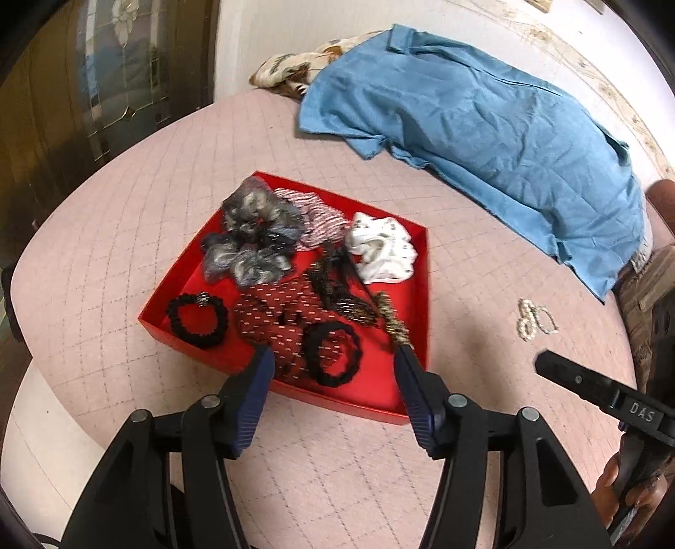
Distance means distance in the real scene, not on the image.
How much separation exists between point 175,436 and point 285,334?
13.1 cm

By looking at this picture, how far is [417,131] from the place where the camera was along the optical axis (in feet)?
1.510

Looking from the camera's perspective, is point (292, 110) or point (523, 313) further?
point (292, 110)

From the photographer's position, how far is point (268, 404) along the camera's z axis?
186 mm

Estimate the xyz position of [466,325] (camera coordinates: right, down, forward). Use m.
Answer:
(0.158, 0.050, 0.283)

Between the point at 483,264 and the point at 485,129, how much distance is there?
308 millimetres

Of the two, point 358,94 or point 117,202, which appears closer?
point 117,202

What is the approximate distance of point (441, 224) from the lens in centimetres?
39.0

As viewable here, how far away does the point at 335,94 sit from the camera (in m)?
0.471

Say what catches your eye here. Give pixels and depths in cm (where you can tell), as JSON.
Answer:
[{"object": "red tray", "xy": [419, 269], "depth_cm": 28.9}, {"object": "pearl bracelet", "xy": [534, 319]}, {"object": "beaded gold-black bracelet", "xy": [392, 317]}, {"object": "patterned fabric", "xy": [291, 70], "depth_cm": 50.1}, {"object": "glass-fronted cabinet", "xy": [106, 76]}, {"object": "table", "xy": [127, 220], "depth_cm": 25.8}]

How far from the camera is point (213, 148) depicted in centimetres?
39.1

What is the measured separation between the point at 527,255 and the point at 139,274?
2.065 ft

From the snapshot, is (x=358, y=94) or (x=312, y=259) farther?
(x=358, y=94)

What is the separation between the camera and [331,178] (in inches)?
15.40

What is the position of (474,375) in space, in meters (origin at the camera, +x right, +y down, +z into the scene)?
(0.154, 0.101, 0.245)

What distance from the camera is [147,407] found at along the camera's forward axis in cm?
15.6

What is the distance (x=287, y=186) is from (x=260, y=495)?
331mm

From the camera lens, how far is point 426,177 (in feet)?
1.581
